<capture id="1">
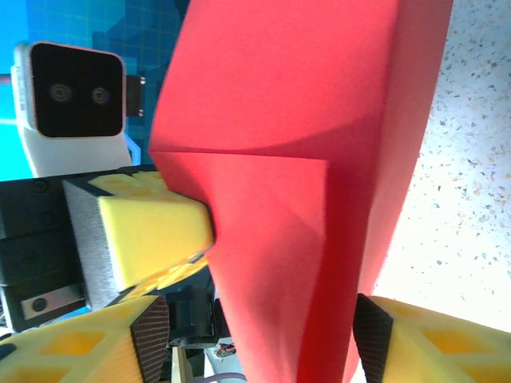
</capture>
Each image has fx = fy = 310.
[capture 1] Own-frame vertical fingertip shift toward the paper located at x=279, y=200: up
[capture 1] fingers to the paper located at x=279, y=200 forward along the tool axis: 1.5 centimeters
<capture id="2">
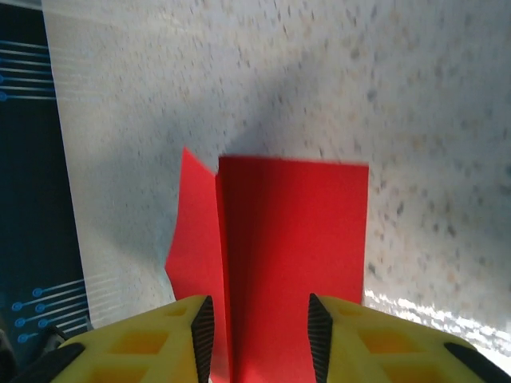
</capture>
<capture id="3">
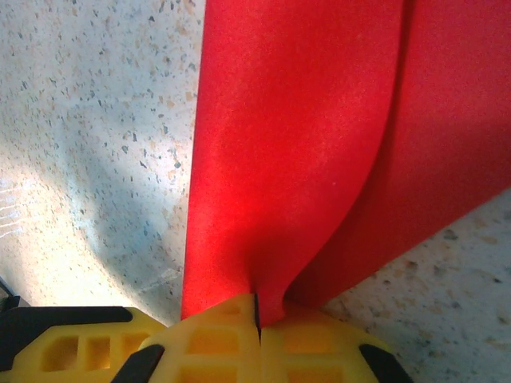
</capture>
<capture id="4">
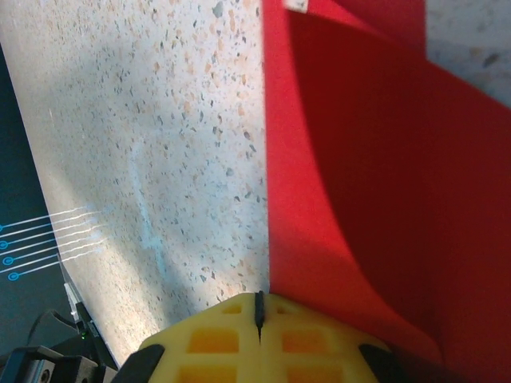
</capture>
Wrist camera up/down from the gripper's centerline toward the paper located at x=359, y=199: up
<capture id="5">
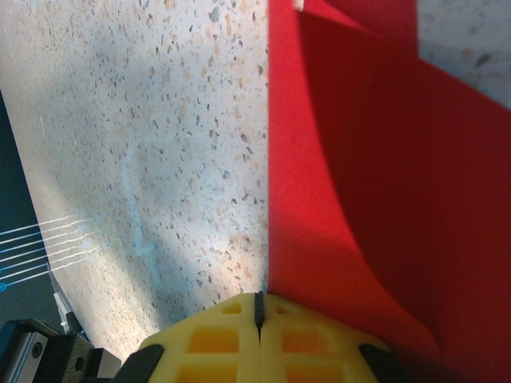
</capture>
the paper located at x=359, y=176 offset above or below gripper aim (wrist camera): up: 4.9 centimeters
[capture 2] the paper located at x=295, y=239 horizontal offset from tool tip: right: 1.8 centimeters
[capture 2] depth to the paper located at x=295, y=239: 15.7 centimeters
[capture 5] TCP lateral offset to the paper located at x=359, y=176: right: 1.8 centimeters
